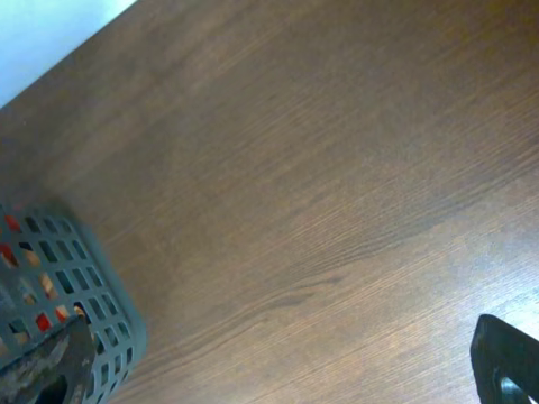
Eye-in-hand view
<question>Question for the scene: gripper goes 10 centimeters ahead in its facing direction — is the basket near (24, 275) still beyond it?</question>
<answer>Yep.</answer>
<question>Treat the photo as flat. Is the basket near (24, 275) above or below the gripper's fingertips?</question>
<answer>Above.</answer>
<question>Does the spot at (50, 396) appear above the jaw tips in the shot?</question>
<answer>Nope.</answer>
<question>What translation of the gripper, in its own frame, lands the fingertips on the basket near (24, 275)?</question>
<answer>Left by 23.7 centimeters; down by 12.4 centimeters; forward by 19.3 centimeters.</answer>
